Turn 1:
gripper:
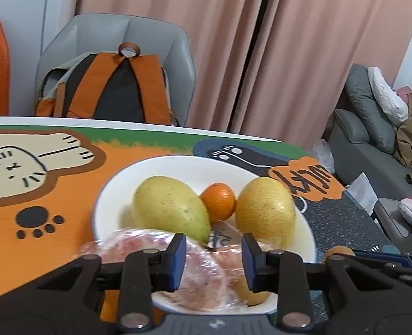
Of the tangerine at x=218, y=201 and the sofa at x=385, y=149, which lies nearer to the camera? tangerine
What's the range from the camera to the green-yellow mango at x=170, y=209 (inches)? 8.4
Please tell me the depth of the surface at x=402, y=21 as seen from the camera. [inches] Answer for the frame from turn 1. 63.9
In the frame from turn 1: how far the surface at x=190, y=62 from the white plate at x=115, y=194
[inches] 23.4
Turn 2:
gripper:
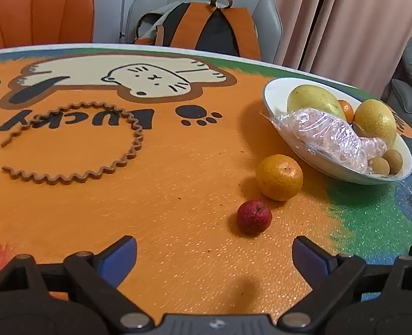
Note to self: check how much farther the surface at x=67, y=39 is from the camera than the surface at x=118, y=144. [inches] 22.0
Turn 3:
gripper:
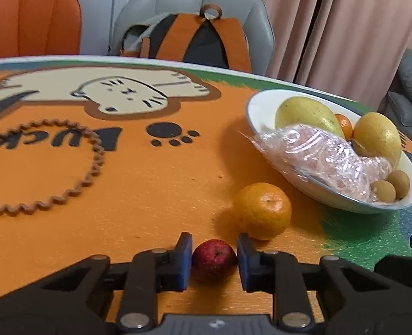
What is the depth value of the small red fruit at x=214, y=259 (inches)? 5.0
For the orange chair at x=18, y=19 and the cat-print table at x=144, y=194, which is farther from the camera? orange chair
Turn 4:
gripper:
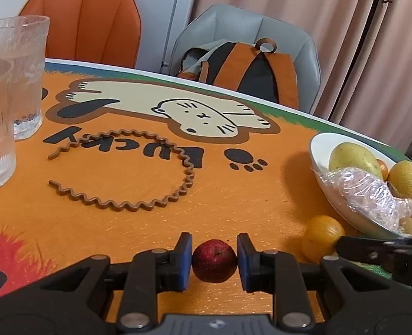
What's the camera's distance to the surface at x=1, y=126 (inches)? 7.1
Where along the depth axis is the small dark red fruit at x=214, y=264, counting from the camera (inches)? 4.9
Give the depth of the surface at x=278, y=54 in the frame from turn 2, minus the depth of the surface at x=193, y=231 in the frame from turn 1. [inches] 52.0
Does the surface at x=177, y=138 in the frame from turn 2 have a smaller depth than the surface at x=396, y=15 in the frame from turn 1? yes
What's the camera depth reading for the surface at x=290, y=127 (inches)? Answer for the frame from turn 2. 9.0
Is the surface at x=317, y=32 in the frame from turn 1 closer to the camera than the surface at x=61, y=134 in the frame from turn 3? no
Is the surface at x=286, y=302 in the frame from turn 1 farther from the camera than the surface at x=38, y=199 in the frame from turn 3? no
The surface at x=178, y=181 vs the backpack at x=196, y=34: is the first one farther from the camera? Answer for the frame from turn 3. no
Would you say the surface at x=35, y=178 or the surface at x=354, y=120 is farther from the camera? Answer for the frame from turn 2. surface at x=354, y=120
